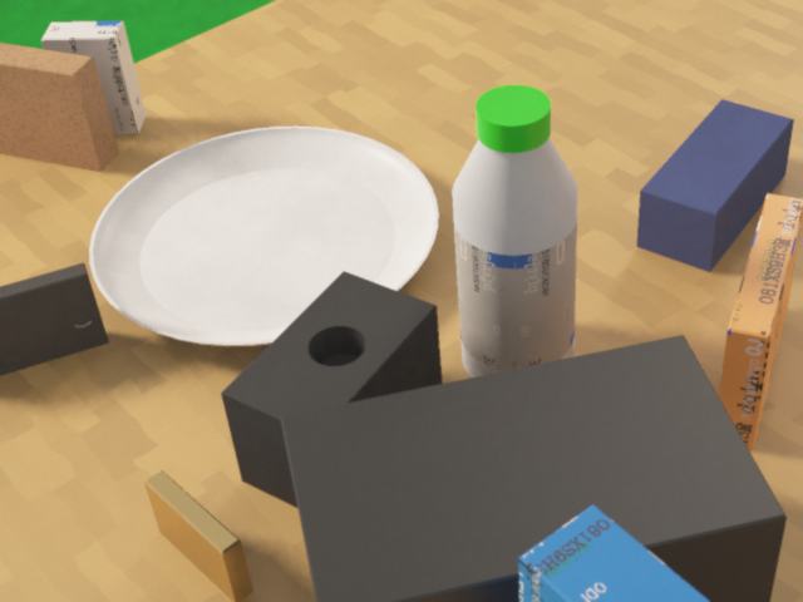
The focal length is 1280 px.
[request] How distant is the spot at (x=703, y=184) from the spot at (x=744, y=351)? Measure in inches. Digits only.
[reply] 6
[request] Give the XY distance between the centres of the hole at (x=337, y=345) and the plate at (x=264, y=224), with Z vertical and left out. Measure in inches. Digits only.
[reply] 6
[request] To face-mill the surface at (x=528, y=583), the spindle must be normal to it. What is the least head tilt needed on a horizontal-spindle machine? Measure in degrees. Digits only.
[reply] 0
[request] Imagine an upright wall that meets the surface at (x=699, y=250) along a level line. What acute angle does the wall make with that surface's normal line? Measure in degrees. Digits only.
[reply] 90
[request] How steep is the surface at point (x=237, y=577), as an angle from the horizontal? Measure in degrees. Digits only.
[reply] 90
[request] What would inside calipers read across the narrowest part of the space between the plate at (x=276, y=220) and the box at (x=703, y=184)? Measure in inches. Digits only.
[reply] 4
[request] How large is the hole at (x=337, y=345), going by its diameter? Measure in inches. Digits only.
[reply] 1
